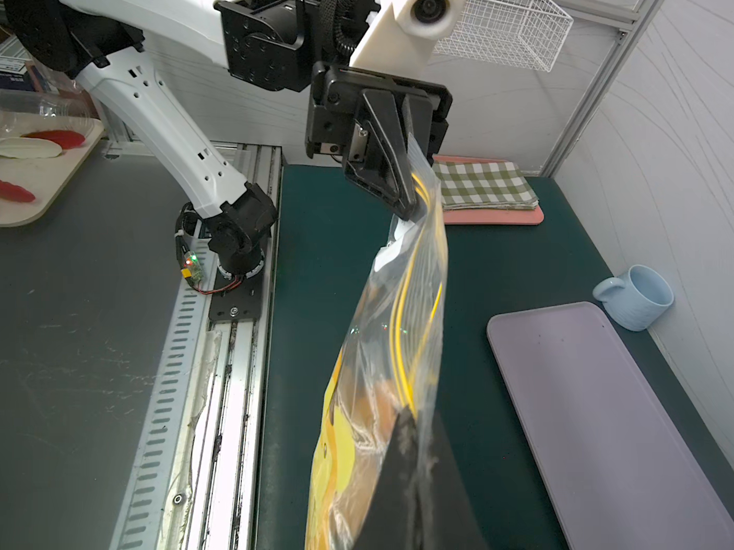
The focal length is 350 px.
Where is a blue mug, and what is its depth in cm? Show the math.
Pixel: (635, 296)
Opposite edges: (611, 316), (658, 273)
Apparent size = √((658 - 611)² + (316 - 273)²) = 64 px
Physical size ≈ 12.3 cm
Distance from the camera = focal length · physical size / apparent size = 350 · 12.3 / 64 = 67.3 cm
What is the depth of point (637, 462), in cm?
55.2
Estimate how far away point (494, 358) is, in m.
0.61
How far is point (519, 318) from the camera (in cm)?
67.5
